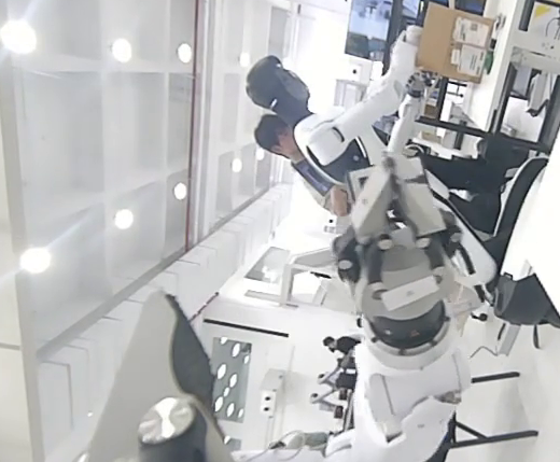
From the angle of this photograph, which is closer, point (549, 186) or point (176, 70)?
point (549, 186)

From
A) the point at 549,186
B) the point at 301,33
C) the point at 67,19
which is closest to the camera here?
the point at 549,186

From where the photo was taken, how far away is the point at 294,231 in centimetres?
586.5

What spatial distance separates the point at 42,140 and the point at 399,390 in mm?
4317

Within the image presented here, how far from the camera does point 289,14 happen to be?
210.43 inches

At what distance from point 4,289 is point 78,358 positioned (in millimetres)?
1086

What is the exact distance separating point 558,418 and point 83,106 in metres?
4.148

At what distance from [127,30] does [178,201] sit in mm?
1703

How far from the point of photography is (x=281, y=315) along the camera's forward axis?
550.5 cm

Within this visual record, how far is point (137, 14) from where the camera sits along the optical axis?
482.6cm

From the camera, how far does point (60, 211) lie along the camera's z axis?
15.110 ft

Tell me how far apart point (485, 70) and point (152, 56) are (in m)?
3.966

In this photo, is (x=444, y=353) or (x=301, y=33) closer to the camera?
(x=444, y=353)

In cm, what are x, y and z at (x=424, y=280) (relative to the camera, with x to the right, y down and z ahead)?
(9.5, 3.3, 31.0)

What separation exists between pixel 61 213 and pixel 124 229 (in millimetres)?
709

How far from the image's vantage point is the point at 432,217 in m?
0.270

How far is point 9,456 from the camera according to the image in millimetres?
4357

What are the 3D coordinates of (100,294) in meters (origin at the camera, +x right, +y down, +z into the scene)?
(-1.460, 0.601, 5.217)

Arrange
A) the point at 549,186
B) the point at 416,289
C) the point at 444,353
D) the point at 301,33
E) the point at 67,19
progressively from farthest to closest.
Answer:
the point at 301,33 > the point at 67,19 > the point at 549,186 > the point at 444,353 > the point at 416,289

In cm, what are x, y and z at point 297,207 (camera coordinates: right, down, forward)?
(26.7, -26.6, 595.7)

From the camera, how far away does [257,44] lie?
5.671 meters

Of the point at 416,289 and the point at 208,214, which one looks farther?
the point at 208,214

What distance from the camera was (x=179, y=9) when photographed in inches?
208.24
